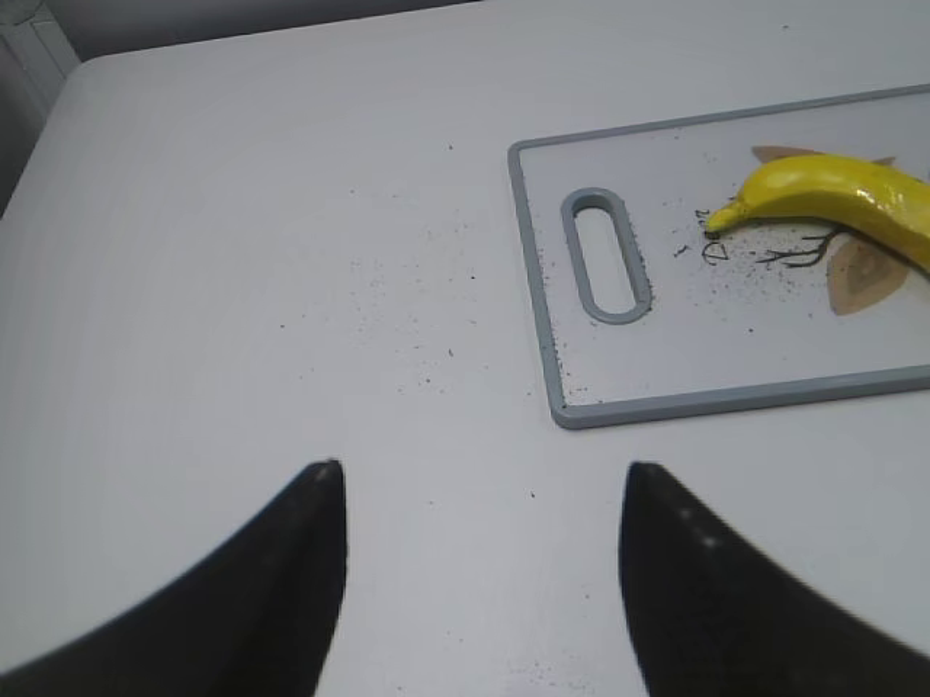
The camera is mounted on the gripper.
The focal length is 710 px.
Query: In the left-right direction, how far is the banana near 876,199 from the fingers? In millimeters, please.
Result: right by 221 mm
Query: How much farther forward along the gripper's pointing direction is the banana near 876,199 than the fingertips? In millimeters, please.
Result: 297 mm
